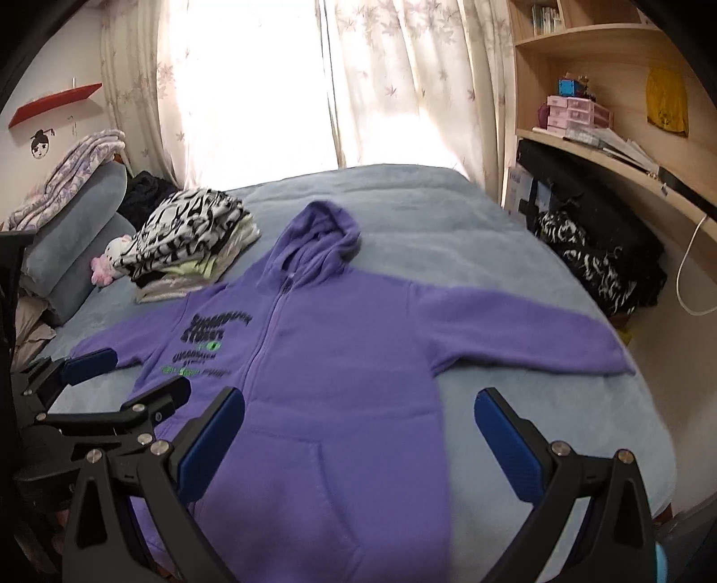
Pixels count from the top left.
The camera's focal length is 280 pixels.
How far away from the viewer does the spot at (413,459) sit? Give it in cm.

Roughly 24.8 centimetres.

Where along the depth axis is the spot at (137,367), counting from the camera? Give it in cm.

Roughly 39.3 centimetres.

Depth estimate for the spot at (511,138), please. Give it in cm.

Roughly 101.0 centimetres.

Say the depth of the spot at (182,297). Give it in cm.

Roughly 56.8 centimetres.

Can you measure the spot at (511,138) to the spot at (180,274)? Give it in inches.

Roughly 57.9 inches.

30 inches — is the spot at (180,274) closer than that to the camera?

Yes.

